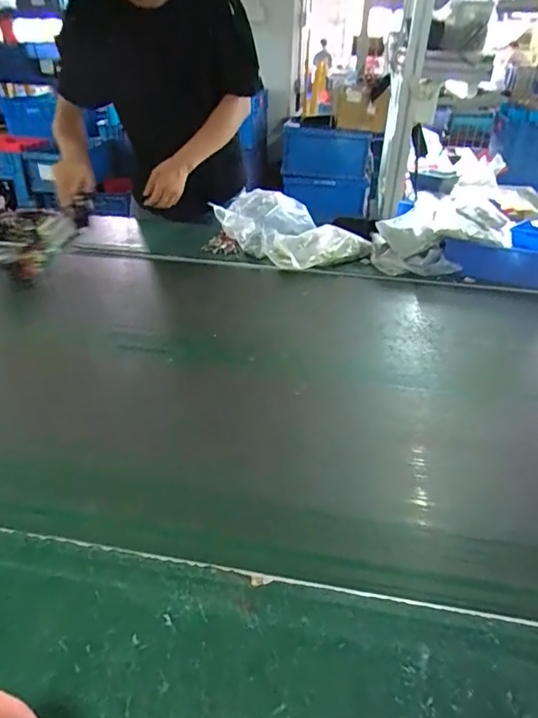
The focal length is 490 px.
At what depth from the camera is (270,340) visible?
0.87 metres

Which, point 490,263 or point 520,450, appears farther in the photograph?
point 490,263

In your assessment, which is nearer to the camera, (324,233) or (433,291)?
(433,291)

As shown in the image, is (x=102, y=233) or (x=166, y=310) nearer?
(x=166, y=310)

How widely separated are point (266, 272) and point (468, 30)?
71.6cm

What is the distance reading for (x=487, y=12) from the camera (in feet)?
3.57

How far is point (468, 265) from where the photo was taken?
114.6 cm

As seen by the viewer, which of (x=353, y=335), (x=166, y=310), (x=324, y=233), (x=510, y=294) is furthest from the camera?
(x=324, y=233)

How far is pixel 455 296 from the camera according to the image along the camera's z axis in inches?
43.54

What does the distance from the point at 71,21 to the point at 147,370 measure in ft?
4.14

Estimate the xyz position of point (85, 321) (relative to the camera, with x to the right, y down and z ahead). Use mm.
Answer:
(-372, -76, 987)

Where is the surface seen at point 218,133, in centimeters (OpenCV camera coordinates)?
(-13.4, -59.4, 128.4)

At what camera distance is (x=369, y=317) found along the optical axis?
992 millimetres

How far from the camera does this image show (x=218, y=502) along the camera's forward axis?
0.69m

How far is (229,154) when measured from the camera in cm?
134.7

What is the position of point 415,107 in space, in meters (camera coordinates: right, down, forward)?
(0.368, -0.635, 1.230)

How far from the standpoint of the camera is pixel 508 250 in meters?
1.13

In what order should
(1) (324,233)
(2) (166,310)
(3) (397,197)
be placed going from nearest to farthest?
(2) (166,310)
(1) (324,233)
(3) (397,197)

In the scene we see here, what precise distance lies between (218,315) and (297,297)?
18.8 cm

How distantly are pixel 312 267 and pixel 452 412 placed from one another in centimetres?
53.6

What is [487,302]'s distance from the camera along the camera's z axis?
3.605ft

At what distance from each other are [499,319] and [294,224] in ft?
1.89

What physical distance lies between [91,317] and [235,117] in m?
0.68
